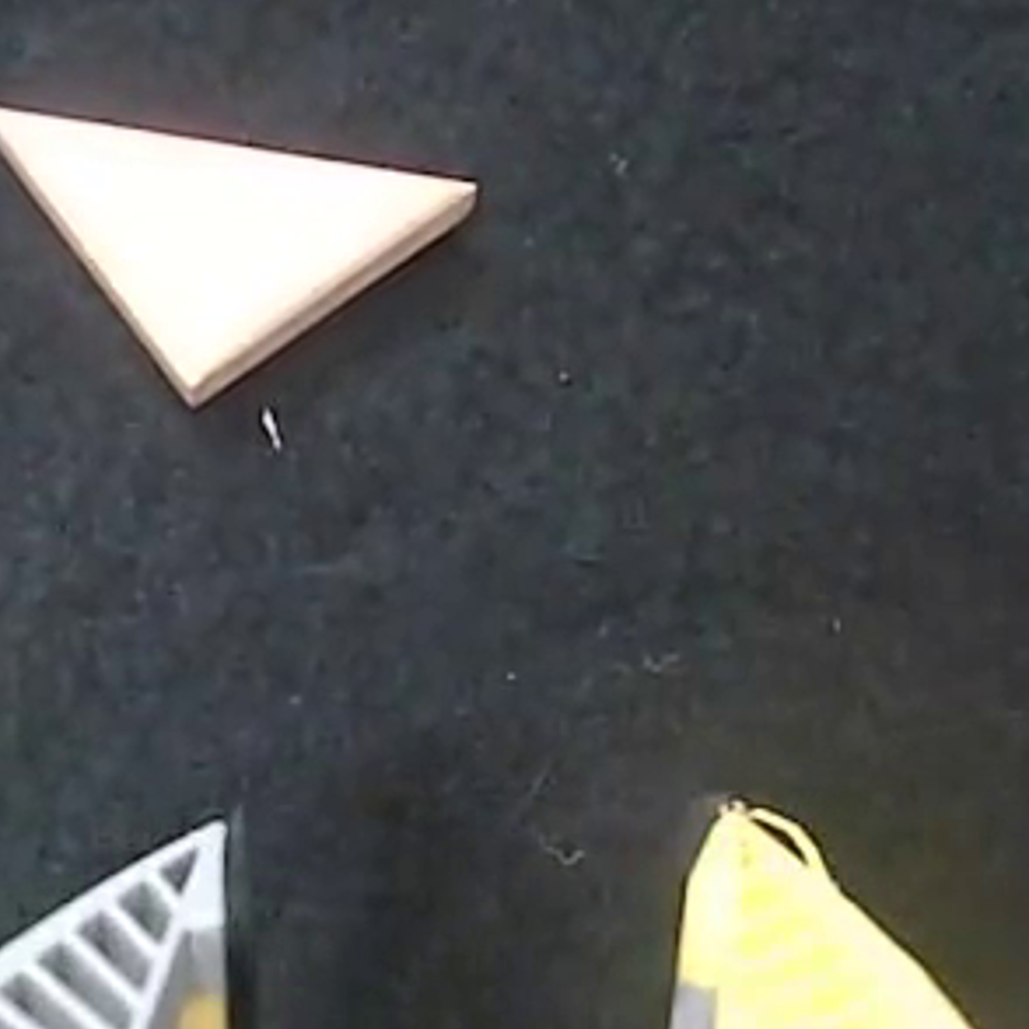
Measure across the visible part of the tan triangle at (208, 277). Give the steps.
True size ≈ 2.7 cm
Edge pixels: (189, 403), (230, 144)
Size in the image = √((230 − 189)² + (403 − 144)²) = 262 px
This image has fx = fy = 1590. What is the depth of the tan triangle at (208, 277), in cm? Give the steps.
Depth = focal length × true size ÷ size in the image = 1590 × 2.7 ÷ 262 = 16.4 cm
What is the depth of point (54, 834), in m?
0.154
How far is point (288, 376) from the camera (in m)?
0.162
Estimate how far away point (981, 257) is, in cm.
16.6
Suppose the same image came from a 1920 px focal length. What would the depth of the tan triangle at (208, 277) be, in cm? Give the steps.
Depth = focal length × true size ÷ size in the image = 1920 × 2.7 ÷ 262 = 19.8 cm
